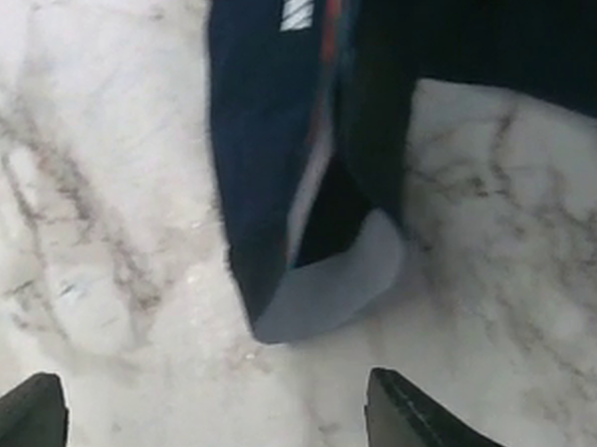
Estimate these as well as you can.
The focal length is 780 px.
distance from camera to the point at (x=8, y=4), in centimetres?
30.1 cm from the camera.
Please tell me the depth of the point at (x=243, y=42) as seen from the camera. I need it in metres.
Roughly 0.257 m.
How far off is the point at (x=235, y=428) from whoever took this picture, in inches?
That's 9.8 in.
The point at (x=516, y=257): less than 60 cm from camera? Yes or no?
yes
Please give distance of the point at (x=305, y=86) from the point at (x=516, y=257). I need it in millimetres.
Estimated: 82 mm.
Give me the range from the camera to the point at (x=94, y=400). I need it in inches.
About 10.3 in.
